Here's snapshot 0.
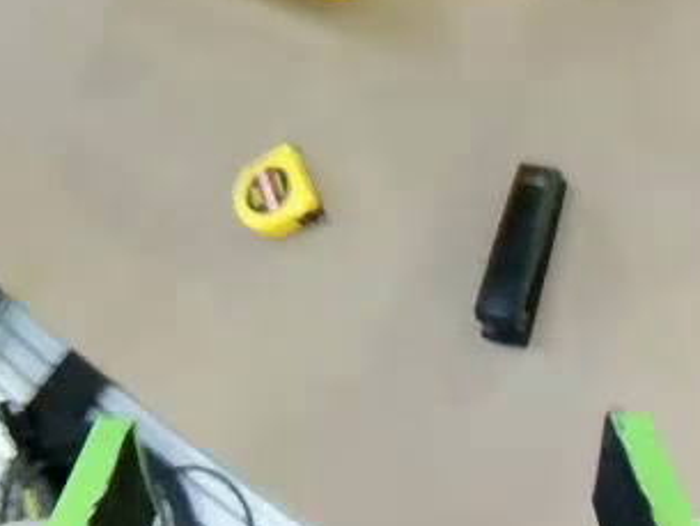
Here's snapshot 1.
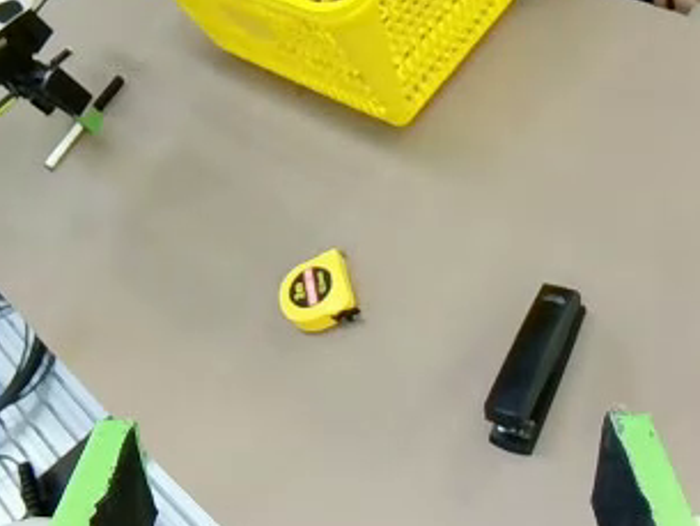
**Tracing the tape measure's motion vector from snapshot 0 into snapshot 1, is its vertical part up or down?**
down

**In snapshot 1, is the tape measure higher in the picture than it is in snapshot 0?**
no

